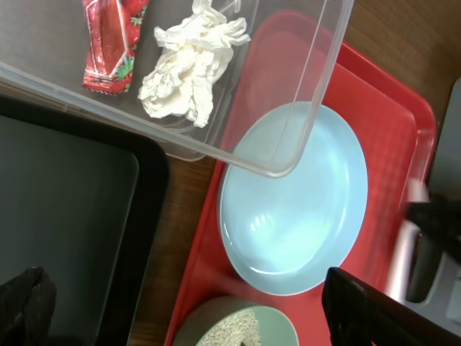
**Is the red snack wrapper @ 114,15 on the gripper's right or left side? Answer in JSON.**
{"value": "left"}

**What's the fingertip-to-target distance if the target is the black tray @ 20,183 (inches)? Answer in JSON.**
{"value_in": 6.4}

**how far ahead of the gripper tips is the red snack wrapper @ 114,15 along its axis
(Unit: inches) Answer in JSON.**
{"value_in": 6.3}

